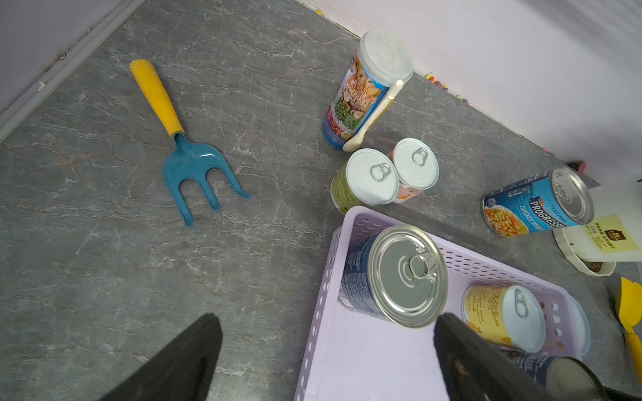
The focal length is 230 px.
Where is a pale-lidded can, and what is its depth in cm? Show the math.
Position in the image: (393, 287)
Edges: (346, 262), (447, 284)
Size in the image = √((447 − 346)² + (284 − 262)²) = 103 px
Actual size ≈ 9.6 cm
Depth = focal length × actual size / size in the image = 230 × 9.6 / 103 = 21.4 cm
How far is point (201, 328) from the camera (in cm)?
8.8
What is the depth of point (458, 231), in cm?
38.6
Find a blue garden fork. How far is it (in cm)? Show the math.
Position in the image: (192, 159)
Edges: (141, 59), (217, 209)
Size in the image = √((217 − 141)² + (209 − 59)²) = 168 px
Actual size ≈ 20.2 cm
Depth = focal length × actual size / size in the image = 230 × 20.2 / 168 = 27.7 cm
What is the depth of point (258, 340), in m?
0.25
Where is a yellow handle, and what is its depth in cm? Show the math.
Position in the image: (143, 71)
Edges: (137, 59), (175, 133)
Size in the image = √((175 − 137)² + (133 − 59)²) = 83 px
Actual size ≈ 9.9 cm
Depth = focal length × actual size / size in the image = 230 × 9.9 / 83 = 27.4 cm
